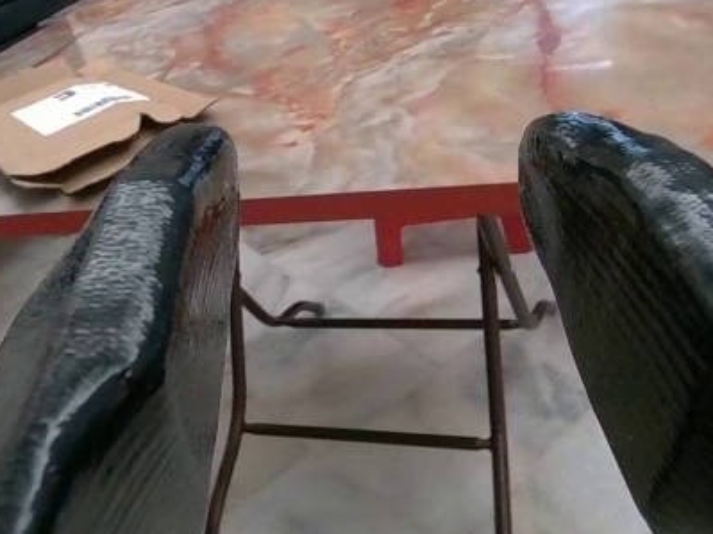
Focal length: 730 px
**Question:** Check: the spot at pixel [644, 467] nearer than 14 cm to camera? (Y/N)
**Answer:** Y

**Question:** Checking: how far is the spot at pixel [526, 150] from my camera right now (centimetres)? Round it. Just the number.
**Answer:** 10

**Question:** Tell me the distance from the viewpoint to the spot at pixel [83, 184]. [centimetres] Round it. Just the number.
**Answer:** 48

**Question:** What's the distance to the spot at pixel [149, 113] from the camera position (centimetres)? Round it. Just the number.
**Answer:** 54

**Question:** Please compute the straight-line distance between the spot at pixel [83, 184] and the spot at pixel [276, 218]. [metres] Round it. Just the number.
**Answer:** 0.16

